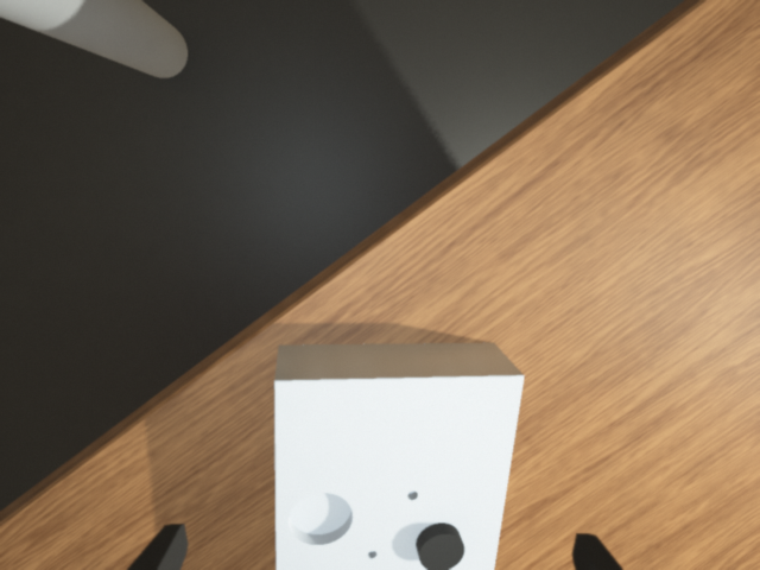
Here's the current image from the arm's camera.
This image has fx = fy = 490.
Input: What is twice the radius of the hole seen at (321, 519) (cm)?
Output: 4.2
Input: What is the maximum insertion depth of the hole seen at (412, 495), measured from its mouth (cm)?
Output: 0.7
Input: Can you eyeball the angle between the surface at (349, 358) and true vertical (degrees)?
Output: 0
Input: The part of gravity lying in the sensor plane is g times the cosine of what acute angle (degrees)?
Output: 71
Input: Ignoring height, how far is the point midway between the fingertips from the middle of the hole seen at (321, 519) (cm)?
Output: 14.7
